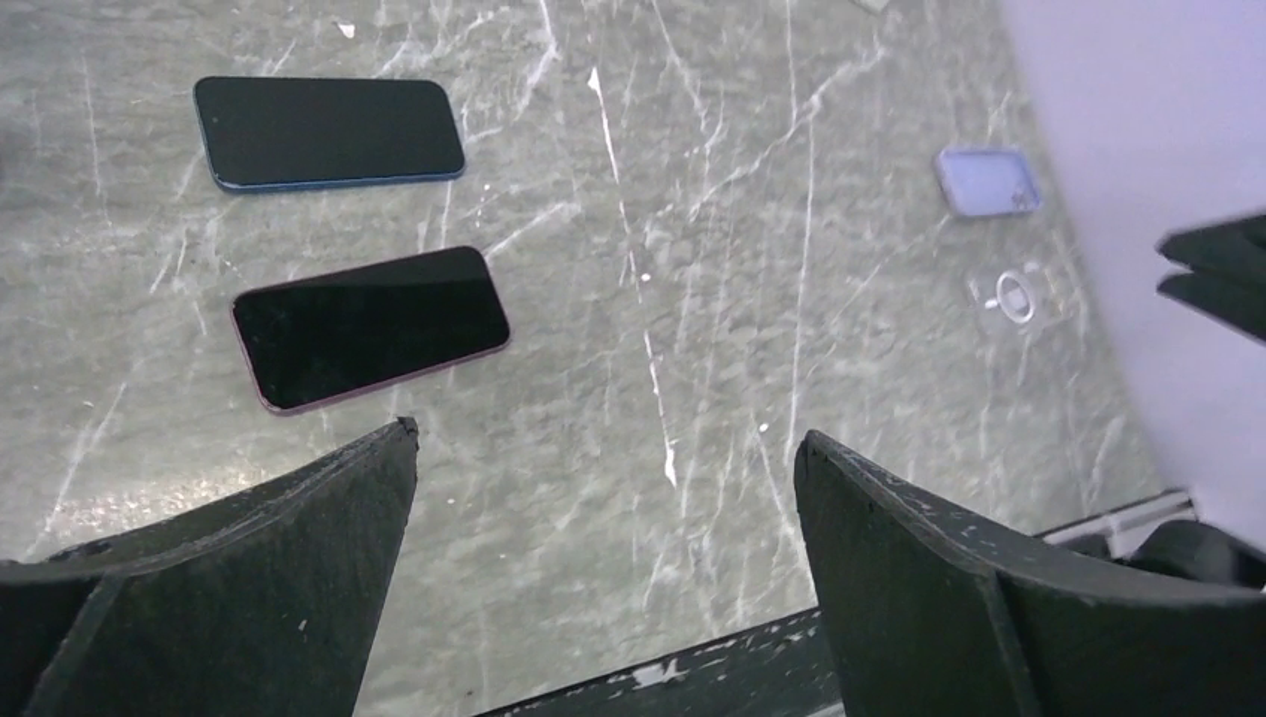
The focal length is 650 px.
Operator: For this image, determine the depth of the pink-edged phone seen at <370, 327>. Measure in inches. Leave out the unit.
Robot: 14.9
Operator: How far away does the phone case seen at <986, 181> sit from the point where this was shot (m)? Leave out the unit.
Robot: 0.695
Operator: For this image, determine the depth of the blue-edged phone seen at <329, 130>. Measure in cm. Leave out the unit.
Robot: 39.4
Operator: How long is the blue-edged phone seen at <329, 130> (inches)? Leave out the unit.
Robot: 5.8
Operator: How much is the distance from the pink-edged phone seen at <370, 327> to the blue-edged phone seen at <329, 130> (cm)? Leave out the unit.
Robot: 12.8
